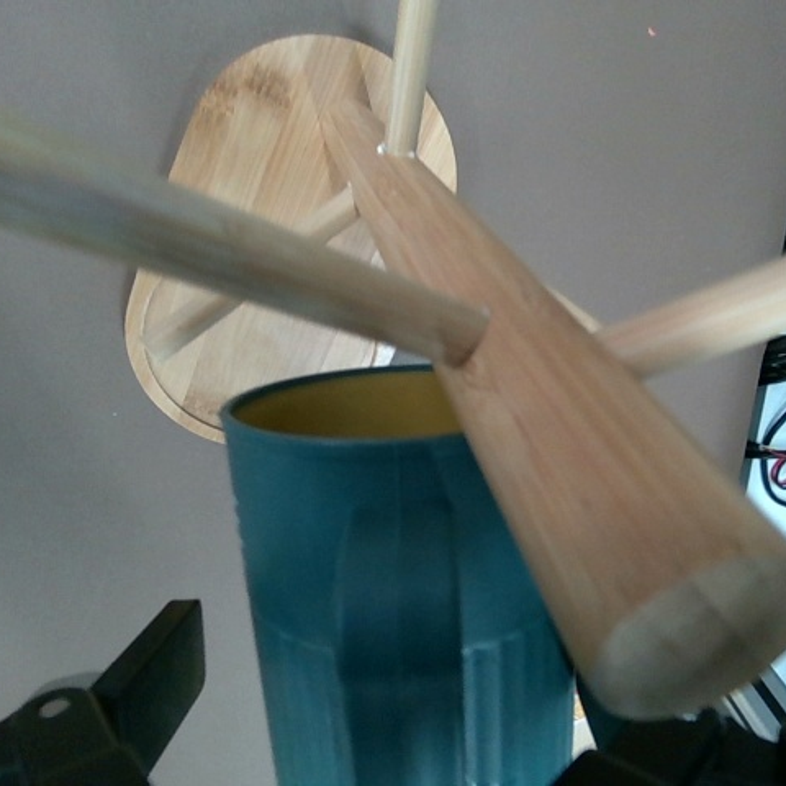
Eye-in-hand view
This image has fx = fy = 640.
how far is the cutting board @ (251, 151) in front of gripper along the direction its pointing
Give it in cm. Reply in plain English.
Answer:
Ignoring sideways offset, the cutting board @ (251, 151) is ahead of the fingertips along the gripper's pointing direction by 13.3 centimetres.
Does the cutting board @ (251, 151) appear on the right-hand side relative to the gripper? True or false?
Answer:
False
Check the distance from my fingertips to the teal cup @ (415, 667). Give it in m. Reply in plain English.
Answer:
The gap from the gripper tips to the teal cup @ (415, 667) is around 0.071 metres.
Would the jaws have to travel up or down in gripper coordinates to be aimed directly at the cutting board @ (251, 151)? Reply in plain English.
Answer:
For pointing at the cutting board @ (251, 151), the required vertical shift in the gripper frame is up.
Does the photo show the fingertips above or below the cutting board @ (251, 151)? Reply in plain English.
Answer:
In the photo, the fingertips are below the cutting board @ (251, 151).
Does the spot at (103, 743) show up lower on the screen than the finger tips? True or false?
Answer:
True.
